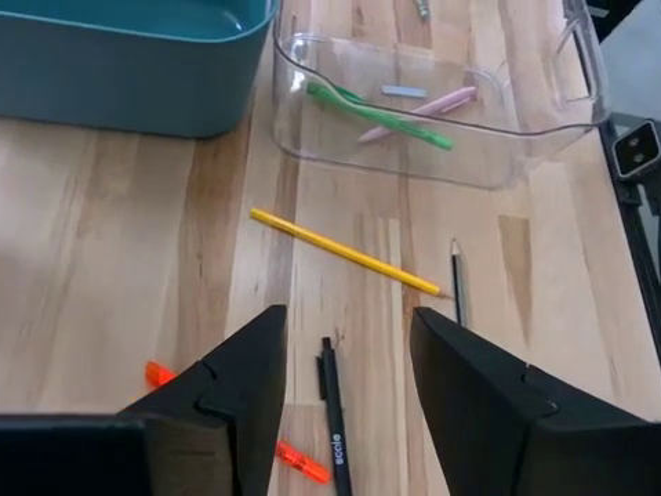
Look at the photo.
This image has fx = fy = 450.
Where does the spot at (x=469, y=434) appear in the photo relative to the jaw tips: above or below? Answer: below
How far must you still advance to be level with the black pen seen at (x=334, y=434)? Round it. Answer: about 14cm
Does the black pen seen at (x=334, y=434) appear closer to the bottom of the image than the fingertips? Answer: yes
